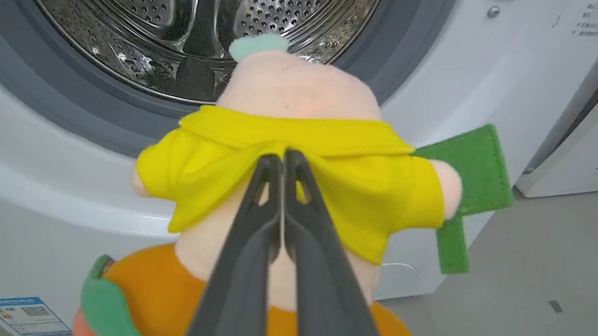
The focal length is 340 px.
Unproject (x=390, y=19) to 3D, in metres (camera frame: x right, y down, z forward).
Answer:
(0.075, -0.124, 0.278)

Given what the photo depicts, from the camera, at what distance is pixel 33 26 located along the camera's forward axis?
262 millimetres

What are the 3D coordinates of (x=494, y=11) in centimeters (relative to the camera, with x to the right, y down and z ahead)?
(14.5, -11.6, 24.8)

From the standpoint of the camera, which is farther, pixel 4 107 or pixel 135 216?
pixel 135 216

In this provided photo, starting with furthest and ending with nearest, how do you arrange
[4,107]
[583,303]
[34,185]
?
[583,303], [34,185], [4,107]

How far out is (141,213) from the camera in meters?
0.34

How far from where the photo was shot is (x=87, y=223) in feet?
1.03

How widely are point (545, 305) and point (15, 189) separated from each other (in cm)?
75.1

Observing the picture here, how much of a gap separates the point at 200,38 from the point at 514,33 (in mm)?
523

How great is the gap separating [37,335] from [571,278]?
874 mm

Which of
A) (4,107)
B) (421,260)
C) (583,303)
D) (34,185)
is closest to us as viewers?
(4,107)

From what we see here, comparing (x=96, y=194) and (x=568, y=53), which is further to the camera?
(x=96, y=194)

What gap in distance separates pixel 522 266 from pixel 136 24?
811 mm

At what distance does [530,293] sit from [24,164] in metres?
0.74

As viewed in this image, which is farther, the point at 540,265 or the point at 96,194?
the point at 540,265

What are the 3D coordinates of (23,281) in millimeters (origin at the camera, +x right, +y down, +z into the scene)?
(-297, 122, 362)

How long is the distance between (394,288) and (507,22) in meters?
0.39

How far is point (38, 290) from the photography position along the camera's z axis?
0.38 metres

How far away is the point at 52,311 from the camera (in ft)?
1.37

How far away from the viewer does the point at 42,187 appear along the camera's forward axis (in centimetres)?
29.2

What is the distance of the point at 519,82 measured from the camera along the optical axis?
0.28 metres

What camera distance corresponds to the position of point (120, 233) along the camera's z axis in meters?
0.33

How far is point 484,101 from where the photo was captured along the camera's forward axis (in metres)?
0.29
